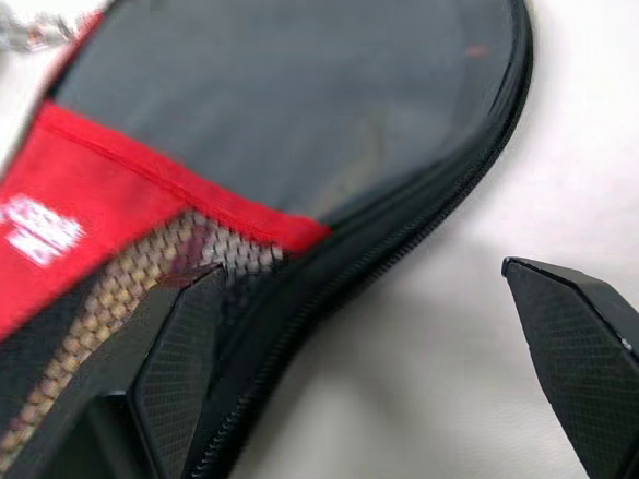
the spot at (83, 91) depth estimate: 17.3cm
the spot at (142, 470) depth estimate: 6.3cm
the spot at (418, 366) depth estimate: 12.3cm
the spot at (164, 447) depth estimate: 6.6cm
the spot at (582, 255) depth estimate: 12.7cm
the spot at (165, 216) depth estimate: 13.3cm
